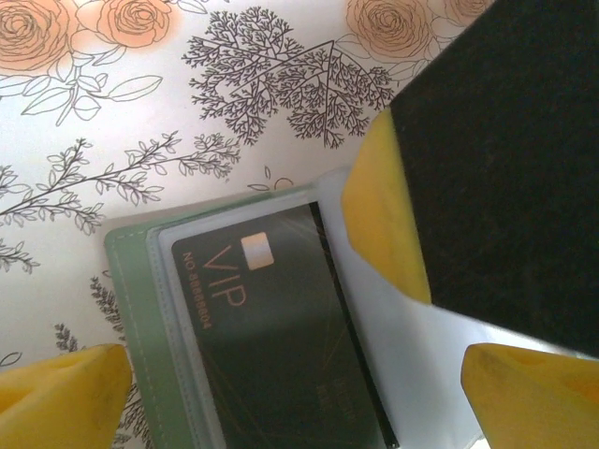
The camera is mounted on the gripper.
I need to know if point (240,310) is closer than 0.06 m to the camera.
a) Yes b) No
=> b
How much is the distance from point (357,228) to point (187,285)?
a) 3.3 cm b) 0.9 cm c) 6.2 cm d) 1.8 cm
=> c
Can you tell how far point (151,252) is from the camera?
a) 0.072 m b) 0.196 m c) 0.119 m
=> c
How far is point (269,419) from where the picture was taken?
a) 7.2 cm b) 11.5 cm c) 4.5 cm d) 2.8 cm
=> b
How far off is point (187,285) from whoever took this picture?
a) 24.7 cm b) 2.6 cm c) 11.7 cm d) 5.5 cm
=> c
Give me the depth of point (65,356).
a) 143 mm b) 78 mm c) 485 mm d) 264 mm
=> b
